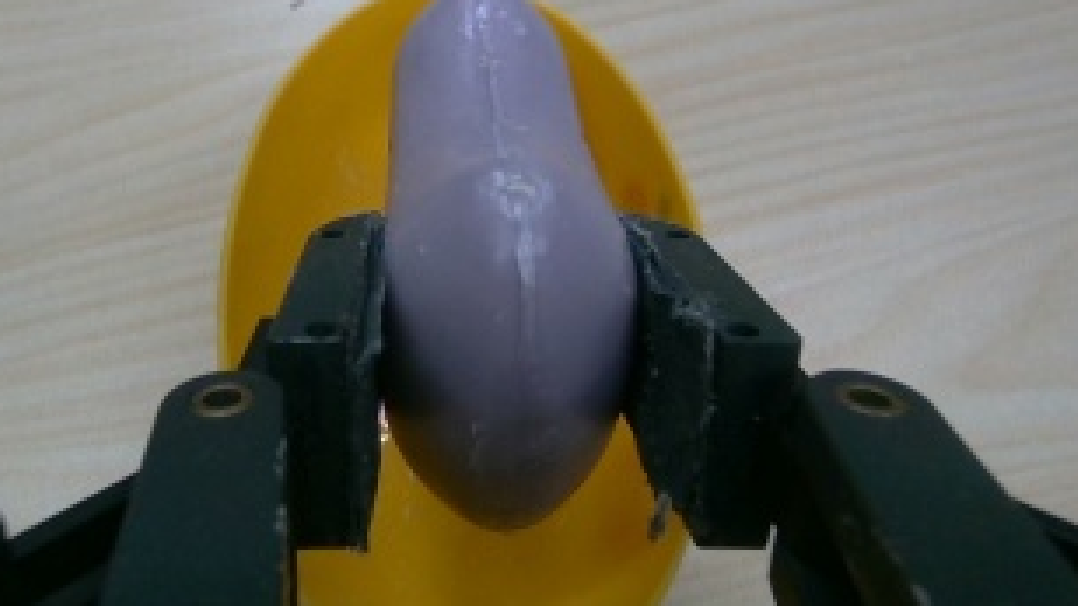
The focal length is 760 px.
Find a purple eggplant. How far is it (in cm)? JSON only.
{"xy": [502, 274], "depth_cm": 7.9}
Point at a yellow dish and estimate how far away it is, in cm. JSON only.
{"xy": [292, 176], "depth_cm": 15.3}
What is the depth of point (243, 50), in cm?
22.7
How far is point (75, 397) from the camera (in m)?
0.170
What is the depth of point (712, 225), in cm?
19.3
